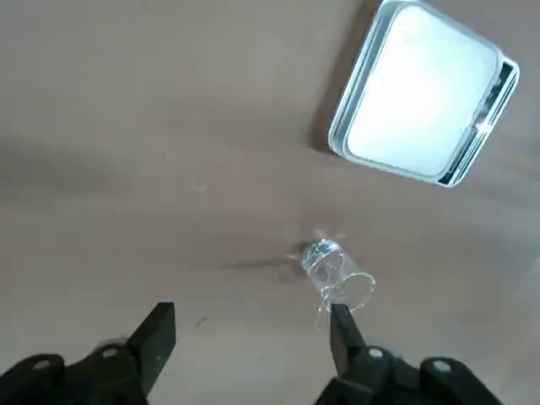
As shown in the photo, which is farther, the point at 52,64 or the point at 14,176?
the point at 14,176

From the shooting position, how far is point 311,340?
474 millimetres

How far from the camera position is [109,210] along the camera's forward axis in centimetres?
29.7

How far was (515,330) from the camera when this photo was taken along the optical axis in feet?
2.23

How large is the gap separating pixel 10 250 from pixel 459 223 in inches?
20.94

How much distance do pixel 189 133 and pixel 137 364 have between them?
219mm

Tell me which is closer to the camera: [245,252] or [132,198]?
[132,198]

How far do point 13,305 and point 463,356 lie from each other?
29.55 inches

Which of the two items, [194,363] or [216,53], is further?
[194,363]

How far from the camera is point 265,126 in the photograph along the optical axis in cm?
31.1

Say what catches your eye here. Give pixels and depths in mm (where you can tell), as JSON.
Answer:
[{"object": "small beaker", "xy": [332, 272]}, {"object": "balance", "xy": [424, 94], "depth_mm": 311}]

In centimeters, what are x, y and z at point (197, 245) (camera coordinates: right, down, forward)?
(-7.8, 4.1, 34.3)

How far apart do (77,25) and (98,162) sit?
0.10 meters

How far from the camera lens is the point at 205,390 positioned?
1.466 ft

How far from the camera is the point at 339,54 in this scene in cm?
30.4

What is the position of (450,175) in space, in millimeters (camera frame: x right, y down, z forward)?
(216, -38, 392)

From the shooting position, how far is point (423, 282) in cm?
50.2

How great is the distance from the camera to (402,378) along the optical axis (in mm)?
95
